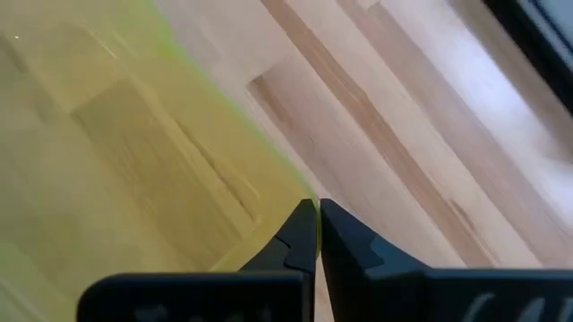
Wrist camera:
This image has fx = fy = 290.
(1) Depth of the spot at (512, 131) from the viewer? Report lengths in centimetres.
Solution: I'd say 21.1 cm.
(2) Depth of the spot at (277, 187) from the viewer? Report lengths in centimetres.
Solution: I'd say 17.8 cm.
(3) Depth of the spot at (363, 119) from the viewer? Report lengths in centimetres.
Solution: I'd say 19.3 cm.
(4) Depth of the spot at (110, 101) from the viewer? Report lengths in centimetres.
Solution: I'd say 16.7 cm.
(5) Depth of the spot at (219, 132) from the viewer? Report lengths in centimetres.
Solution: I'd say 17.6 cm.
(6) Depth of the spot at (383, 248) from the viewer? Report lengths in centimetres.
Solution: I'd say 6.7 cm.
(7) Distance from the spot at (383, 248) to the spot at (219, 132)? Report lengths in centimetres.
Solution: Approximately 13.2 cm.
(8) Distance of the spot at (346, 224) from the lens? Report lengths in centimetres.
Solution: Close to 8.2 cm.
